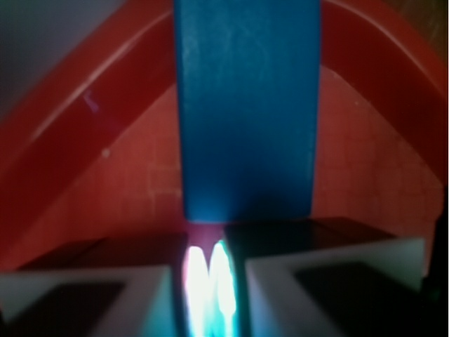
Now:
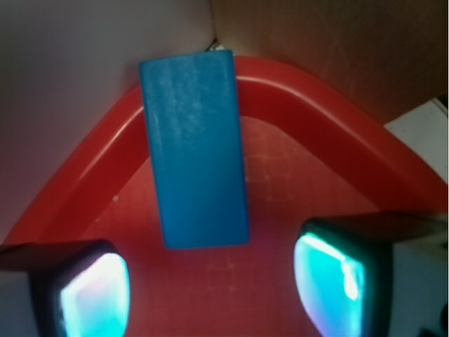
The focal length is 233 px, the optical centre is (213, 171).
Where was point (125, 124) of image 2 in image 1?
[138, 33]
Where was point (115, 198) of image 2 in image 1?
[105, 152]
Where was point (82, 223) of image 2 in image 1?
[53, 185]
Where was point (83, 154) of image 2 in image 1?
[64, 73]
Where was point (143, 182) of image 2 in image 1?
[150, 133]
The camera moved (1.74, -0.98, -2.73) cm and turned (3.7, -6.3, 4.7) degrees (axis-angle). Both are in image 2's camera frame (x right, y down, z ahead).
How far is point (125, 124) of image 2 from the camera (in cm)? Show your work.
Same point in image 1: (138, 33)
Lens distortion: too large to triangulate
Depth by eye: about 8.1 cm
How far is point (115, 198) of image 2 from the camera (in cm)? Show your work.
Same point in image 1: (105, 152)
Lens distortion: small
With the camera's turn undone = (105, 152) rotated by (-3.7, 6.3, -4.7) degrees = (134, 175)
Parallax in y = 175 - 198 = -23 px
Pixels from centre = 175 - 171 = 4 px
Depth = (focal length * move down - pixels from centre * move ahead) / parallax = (233 * (-0.98) - 4 * (-2.73)) / (-23) = (-228.34 - (-10.92)) / (-23) = -217.42 / (-23) = 9.5 cm
